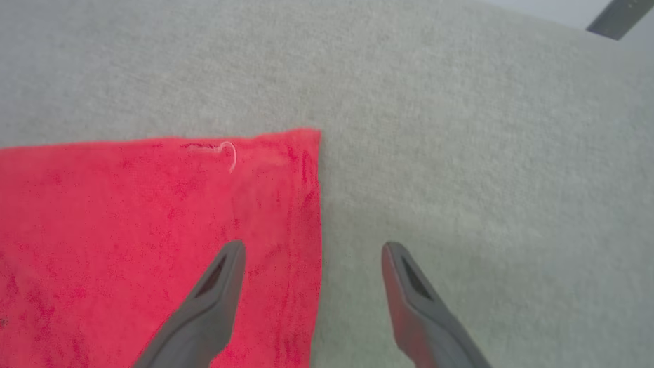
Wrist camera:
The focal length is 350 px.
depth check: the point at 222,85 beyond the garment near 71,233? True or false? True
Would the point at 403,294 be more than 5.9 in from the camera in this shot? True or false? False
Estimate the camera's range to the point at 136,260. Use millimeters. 186 mm
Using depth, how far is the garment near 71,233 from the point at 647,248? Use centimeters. 33.9 cm
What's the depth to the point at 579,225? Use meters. 0.214 m
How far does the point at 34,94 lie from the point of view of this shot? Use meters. 0.216 m
